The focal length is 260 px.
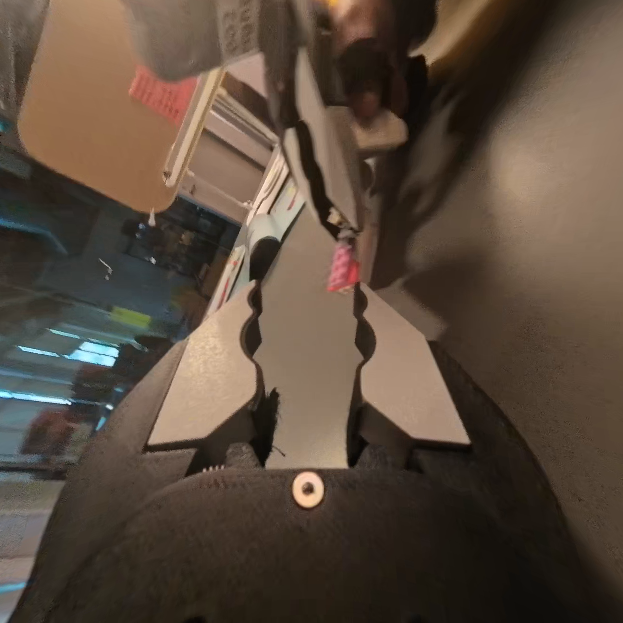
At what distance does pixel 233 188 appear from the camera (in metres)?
3.851

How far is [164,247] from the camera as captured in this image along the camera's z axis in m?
4.174

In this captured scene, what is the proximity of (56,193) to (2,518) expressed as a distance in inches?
143.13

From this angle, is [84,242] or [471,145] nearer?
[471,145]

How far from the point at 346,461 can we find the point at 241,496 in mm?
109

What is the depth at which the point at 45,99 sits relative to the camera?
1.292ft

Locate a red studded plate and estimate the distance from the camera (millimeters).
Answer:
(162, 98), 414 millimeters

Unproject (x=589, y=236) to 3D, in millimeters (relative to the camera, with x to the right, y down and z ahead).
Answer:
(96, -26, 91)

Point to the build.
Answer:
(342, 266)

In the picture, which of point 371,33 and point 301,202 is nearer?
point 371,33

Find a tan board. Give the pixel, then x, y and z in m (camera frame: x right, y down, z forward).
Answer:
[93, 116], at (-0.340, -0.303, 0.408)

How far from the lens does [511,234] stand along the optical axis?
0.368 feet

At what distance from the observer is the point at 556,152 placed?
10.8 cm

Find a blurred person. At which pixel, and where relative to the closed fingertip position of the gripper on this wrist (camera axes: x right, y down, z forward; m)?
[368,87], offset (0.034, -0.121, 0.006)

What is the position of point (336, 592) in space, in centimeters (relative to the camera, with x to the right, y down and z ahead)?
(0.4, 4.2, 3.9)

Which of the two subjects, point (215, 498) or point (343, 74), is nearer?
point (215, 498)

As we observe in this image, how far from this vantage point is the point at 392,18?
16.1 cm

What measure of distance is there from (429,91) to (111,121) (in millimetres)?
476

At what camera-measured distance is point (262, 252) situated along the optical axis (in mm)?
408

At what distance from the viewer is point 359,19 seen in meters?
0.152

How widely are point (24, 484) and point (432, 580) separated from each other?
3.967 m
